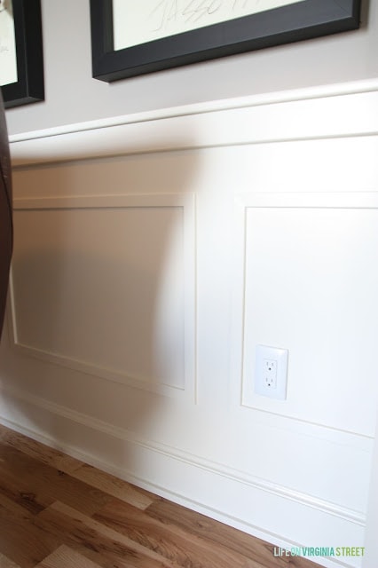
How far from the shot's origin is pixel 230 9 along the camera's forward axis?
71 cm

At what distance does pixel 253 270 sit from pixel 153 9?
0.55m

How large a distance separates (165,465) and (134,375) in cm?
21

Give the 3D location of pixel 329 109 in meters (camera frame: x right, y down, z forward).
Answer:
(0.22, -0.27, 0.63)

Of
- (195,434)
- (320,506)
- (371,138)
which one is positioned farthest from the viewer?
(195,434)

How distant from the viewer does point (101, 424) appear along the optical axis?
1022 mm

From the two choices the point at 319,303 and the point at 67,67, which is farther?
the point at 67,67

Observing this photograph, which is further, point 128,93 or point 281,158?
point 128,93

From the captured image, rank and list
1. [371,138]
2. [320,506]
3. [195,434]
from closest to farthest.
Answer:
1. [371,138]
2. [320,506]
3. [195,434]

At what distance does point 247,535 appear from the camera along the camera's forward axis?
2.67ft

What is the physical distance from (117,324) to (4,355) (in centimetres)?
49

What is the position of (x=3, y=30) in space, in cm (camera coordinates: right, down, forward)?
(-48, -65, 105)

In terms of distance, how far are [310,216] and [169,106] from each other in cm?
38

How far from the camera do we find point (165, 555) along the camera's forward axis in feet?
2.51

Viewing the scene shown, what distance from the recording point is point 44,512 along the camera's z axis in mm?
886

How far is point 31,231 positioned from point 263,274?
2.17ft

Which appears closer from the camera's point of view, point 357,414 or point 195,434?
point 357,414

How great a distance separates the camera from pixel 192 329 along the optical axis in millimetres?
832

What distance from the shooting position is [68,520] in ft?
2.82

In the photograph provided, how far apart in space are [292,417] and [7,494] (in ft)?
2.27

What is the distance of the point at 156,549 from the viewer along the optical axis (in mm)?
778

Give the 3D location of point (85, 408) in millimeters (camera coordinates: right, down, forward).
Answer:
(-267, 322, 1049)

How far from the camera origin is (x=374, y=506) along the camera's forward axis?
64 cm
